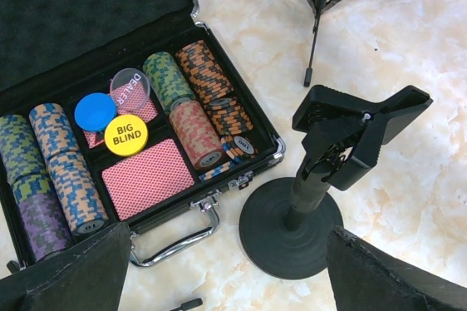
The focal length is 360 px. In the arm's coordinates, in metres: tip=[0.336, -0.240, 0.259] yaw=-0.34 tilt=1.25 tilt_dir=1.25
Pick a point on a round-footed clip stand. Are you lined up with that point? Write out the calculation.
Round-footed clip stand: pixel (285, 251)
Spot straight below the gripper: (242, 292)
Gap right in the image ≈ 0.045 m
Gap up in the image ≈ 0.038 m
Image right, in the arm's axes = (cos(yaw), sin(yaw)) = (cos(-0.34), sin(-0.34)) = (0.943, -0.333)
Image up, in the arm's axes = (-sin(yaw), cos(yaw)) = (0.333, 0.943)
Move = gap right · image right + gap up · image up = 0.045 · (0.943, -0.333) + 0.038 · (0.333, 0.943) = (0.055, 0.021) m
Target = tip + move = (0.336, -0.240) + (0.055, 0.021) = (0.391, -0.219) m
Length of the move = √(0.055² + 0.021²) = 0.059 m
Lined up (within 0.02 m)? 0.059 ≥ 0.02, so no
